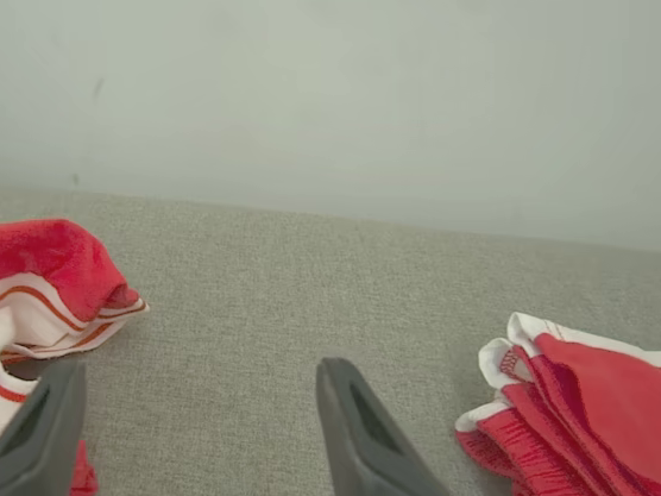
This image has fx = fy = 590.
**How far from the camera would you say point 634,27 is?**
0.491 m

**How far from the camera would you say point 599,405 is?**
0.215 m

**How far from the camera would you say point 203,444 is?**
0.223 m

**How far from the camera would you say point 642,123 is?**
0.541 m

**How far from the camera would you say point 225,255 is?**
0.331 m

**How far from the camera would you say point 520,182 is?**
0.570 m

